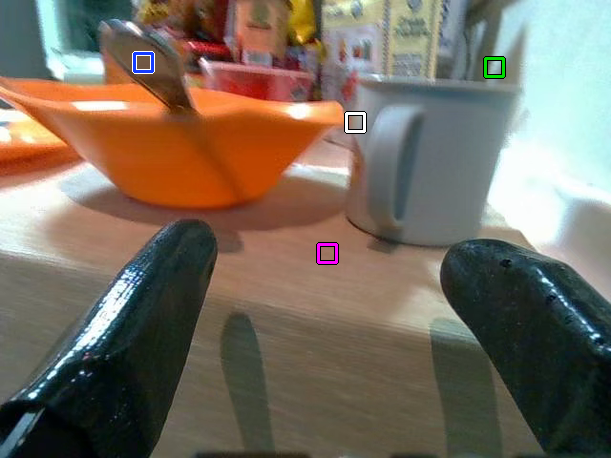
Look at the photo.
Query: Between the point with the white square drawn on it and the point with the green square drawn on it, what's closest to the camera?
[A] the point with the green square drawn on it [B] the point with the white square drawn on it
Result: [B] the point with the white square drawn on it
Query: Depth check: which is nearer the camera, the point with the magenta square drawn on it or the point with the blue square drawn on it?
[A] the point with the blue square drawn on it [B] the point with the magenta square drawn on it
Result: [A] the point with the blue square drawn on it
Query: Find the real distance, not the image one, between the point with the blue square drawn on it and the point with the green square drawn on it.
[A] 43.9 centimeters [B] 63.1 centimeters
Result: [A] 43.9 centimeters
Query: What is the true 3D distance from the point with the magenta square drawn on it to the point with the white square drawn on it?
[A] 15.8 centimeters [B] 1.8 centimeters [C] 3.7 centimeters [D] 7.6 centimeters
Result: [D] 7.6 centimeters
